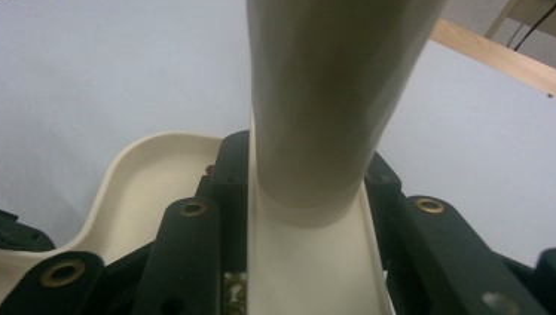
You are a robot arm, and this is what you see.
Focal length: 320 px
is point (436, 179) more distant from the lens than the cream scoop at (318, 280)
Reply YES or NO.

YES

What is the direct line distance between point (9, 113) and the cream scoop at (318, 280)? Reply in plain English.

Just about 220 mm.

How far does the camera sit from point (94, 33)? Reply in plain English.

Looks like 255 mm.

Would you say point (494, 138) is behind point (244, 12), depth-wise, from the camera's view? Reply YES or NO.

NO

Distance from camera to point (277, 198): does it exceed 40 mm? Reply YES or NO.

YES

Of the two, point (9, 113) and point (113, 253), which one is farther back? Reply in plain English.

Point (9, 113).

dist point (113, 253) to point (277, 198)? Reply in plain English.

Close to 109 mm.

